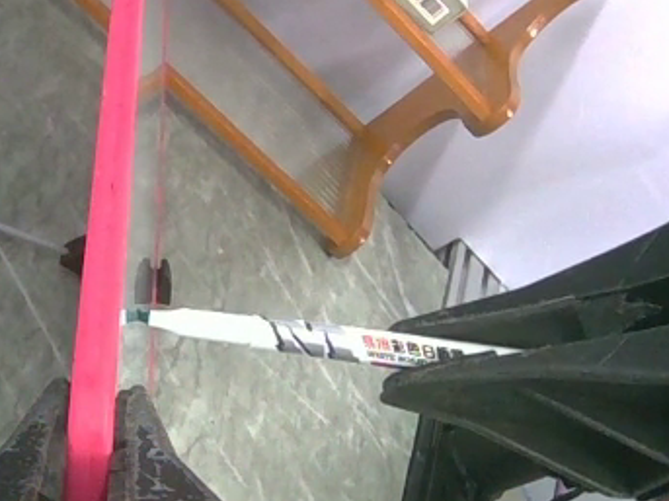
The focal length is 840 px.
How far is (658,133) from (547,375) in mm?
649

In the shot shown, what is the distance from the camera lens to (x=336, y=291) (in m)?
0.686

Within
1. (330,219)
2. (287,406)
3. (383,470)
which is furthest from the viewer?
(330,219)

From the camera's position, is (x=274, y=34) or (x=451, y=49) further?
(x=274, y=34)

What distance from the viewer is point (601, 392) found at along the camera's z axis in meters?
0.246

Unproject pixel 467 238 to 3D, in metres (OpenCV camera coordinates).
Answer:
(0.130, -0.011, 0.925)

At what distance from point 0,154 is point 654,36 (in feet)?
1.844

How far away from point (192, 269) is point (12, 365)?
174mm

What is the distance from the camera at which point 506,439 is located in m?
0.260

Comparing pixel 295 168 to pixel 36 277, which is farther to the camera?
pixel 295 168

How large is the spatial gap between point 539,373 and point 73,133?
0.387m

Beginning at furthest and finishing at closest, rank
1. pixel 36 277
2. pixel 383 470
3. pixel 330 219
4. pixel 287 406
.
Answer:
pixel 330 219, pixel 383 470, pixel 287 406, pixel 36 277

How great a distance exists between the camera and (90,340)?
0.114m

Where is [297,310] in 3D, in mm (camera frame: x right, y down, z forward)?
(-29, 45, 630)

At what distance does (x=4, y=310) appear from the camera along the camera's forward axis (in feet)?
1.371

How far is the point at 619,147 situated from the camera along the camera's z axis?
0.844 metres

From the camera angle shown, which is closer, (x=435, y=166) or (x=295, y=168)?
(x=295, y=168)

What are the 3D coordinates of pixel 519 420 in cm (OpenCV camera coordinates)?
(5.1, 4.9, 25.7)

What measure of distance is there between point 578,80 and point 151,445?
76.4cm

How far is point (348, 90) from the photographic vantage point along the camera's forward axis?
798 mm

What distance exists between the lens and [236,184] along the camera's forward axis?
0.655 metres

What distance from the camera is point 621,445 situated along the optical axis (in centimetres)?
26.2

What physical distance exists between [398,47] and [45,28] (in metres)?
0.321
